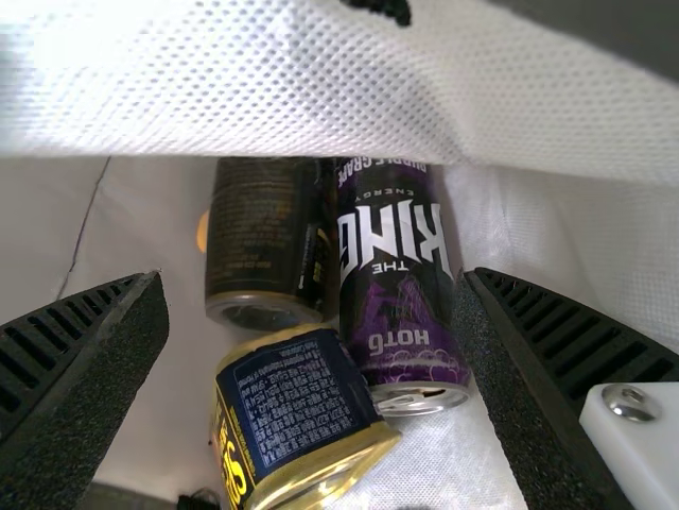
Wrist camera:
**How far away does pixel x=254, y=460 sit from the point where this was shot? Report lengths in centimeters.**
I'd say 14.6 cm.

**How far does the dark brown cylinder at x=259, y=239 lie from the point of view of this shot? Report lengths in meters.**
That's 0.212 m.

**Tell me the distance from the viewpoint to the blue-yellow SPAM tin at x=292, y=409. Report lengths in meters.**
About 0.150 m.

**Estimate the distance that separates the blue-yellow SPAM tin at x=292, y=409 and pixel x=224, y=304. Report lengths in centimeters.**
My estimate is 7.5 cm.

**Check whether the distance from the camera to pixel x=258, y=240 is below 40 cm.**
Yes.

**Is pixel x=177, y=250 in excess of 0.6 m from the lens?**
No.

